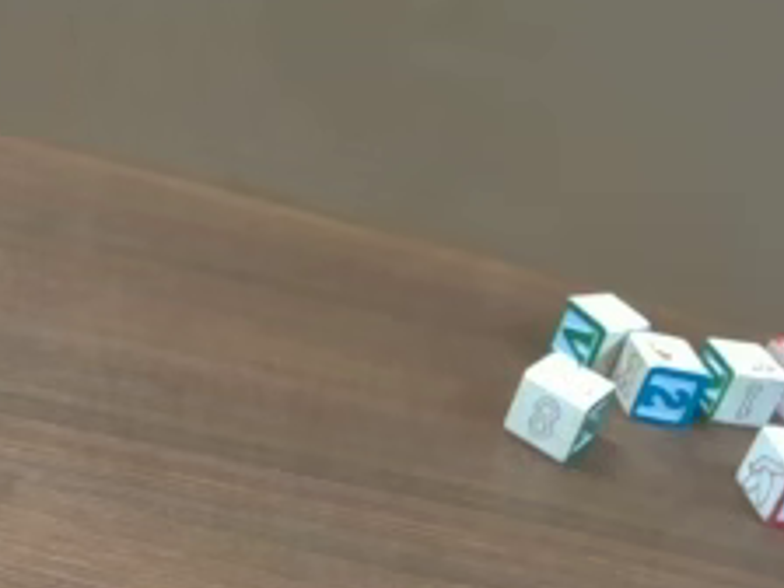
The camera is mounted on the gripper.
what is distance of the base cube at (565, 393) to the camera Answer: In camera coordinates, the base cube at (565, 393) has a depth of 464 millimetres.
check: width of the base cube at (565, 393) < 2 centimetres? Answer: No.
